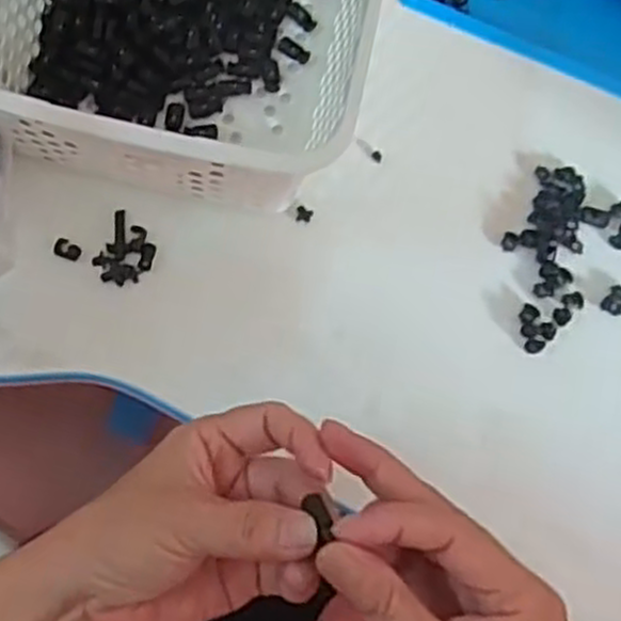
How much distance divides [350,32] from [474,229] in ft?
0.478

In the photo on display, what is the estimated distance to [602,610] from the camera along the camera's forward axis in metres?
0.448

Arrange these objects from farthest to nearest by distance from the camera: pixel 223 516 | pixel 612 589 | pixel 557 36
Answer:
pixel 557 36
pixel 612 589
pixel 223 516

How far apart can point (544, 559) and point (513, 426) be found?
66 mm

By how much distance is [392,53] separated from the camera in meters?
0.504

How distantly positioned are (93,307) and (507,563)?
249 mm

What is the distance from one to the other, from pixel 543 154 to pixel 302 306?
175 mm

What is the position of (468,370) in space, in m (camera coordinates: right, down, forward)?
(0.084, 0.031, 0.466)

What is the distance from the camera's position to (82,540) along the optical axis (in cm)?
33.8

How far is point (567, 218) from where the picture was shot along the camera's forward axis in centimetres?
49.3

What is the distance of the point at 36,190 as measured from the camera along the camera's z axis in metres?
0.442

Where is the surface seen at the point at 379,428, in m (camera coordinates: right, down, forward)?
(0.035, 0.061, 0.455)

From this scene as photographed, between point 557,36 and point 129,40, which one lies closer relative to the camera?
point 129,40

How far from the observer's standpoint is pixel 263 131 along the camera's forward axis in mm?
484

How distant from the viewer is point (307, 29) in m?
0.503

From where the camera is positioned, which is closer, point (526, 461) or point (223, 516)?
point (223, 516)

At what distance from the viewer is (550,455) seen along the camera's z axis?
0.466 meters

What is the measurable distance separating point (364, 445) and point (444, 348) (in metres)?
0.143

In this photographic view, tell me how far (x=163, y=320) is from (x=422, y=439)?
0.153 m

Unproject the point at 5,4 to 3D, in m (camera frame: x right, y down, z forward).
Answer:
(-0.169, -0.170, 0.417)

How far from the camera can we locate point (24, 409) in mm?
1088

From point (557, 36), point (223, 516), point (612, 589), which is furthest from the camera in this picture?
point (557, 36)
